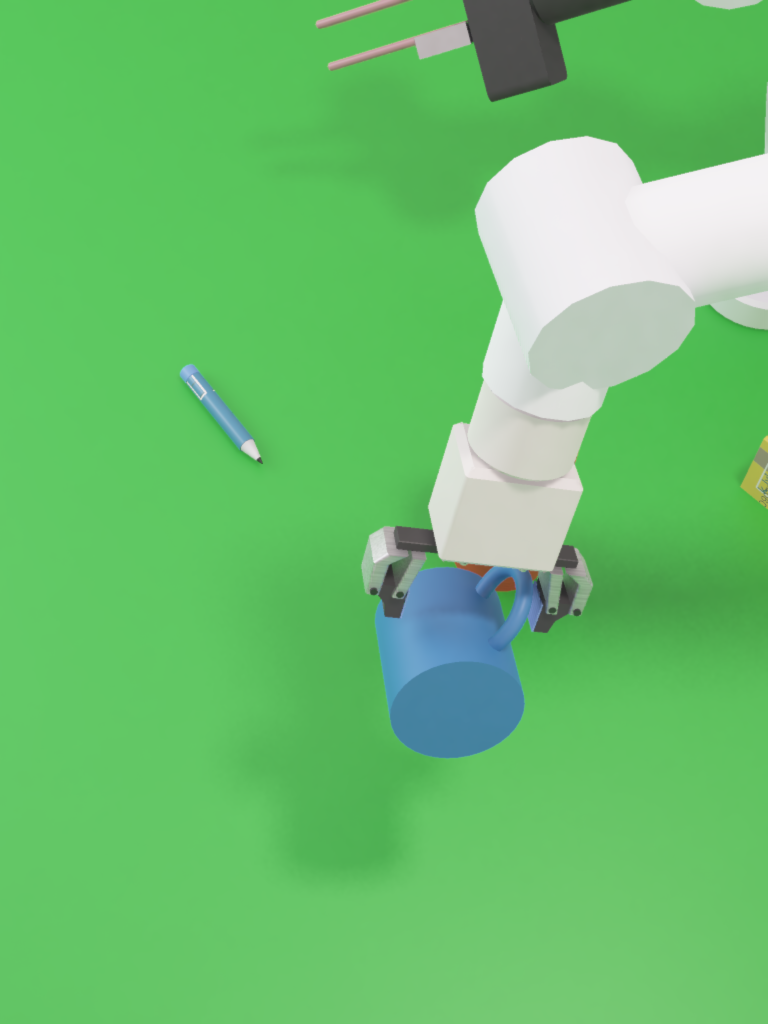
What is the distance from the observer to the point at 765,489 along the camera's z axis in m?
1.25

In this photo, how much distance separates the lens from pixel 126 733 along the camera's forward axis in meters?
1.13

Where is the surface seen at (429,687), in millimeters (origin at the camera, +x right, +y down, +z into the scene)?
(26, 98, 871)

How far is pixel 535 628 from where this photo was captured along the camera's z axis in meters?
0.89

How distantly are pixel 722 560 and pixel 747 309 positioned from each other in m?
0.24

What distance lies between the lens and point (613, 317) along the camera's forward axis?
28.51 inches

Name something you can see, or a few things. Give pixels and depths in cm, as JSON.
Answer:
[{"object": "mug", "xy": [454, 661], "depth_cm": 86.1}]

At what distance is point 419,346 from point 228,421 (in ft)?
0.60

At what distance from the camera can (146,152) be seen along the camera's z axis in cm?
142.4

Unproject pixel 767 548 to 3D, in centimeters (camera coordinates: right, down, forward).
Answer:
(30.7, 2.9, 124.4)

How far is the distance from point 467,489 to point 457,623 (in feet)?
0.36

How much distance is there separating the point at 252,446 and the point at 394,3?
0.36 meters

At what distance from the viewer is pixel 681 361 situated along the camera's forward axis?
1.34 metres

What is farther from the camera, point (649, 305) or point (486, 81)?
point (486, 81)

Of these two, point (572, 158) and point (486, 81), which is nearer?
point (572, 158)

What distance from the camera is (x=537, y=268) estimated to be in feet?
2.38

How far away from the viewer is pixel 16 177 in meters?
1.40

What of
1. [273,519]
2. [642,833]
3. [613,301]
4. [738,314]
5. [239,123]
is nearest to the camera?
[613,301]
